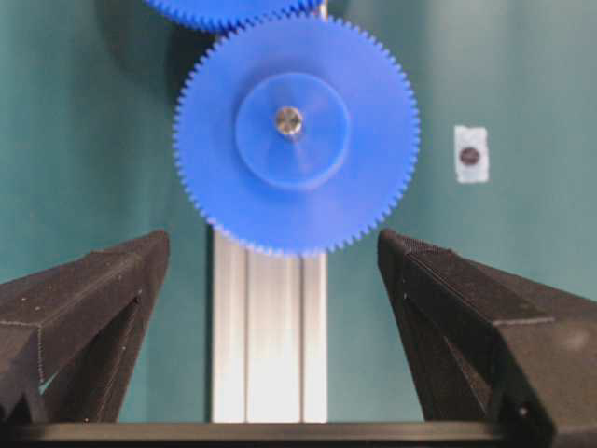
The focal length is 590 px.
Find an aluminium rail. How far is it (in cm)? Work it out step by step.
Position in the image: (269, 346)
Opposite edges: (212, 326), (326, 326)
Apparent size = 326 − 212 = 114 px
Physical size ≈ 6.4 cm
Distance = focal length × physical size ÷ apparent size = 590 × 6.4 ÷ 114 = 33.1 cm
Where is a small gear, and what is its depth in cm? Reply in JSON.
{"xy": [297, 135], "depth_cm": 27.7}
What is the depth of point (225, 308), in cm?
33.4
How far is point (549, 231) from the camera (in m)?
0.333
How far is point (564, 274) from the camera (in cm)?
32.9
